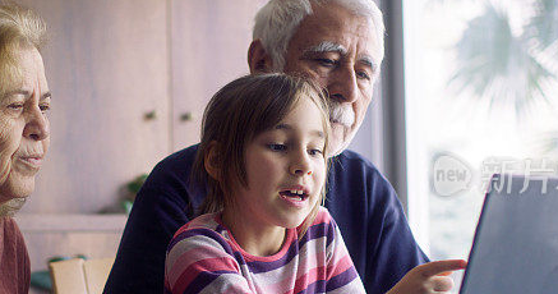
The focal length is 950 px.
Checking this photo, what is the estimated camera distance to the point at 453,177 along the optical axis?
162 inches

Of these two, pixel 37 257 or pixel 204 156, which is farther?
pixel 37 257

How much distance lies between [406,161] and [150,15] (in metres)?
1.29

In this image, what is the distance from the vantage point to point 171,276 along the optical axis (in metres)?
1.20

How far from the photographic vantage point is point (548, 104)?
3.96 m

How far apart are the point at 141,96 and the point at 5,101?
2139 millimetres

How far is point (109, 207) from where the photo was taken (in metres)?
3.44

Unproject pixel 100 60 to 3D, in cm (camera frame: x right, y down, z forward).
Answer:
(-66, -32, 347)

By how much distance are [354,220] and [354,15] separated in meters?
0.40

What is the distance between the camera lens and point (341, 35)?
181 cm

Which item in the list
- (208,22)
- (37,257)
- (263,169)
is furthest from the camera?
(208,22)

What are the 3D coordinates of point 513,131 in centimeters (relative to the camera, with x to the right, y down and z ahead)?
(96, -6, 398)

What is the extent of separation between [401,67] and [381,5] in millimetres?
284

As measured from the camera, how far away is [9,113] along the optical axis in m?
1.42

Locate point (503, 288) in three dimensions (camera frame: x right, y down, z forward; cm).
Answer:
(19, 12, 83)

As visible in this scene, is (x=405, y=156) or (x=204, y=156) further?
(x=405, y=156)

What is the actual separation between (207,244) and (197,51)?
256cm

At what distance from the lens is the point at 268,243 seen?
51.5 inches

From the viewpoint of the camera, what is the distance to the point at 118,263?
1.40 metres

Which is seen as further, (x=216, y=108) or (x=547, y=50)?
(x=547, y=50)

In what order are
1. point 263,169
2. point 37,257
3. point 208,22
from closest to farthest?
point 263,169
point 37,257
point 208,22

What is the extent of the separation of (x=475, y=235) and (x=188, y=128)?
292 cm

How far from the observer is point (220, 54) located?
3.74 meters
